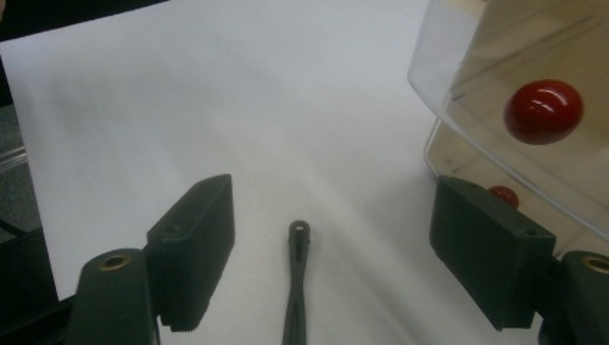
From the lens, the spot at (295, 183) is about 9.5in away.
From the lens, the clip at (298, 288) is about 7.5in away.
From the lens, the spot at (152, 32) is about 14.8in away.
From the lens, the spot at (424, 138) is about 10.6in away.
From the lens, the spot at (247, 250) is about 8.2in away.
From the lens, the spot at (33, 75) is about 12.8in away.
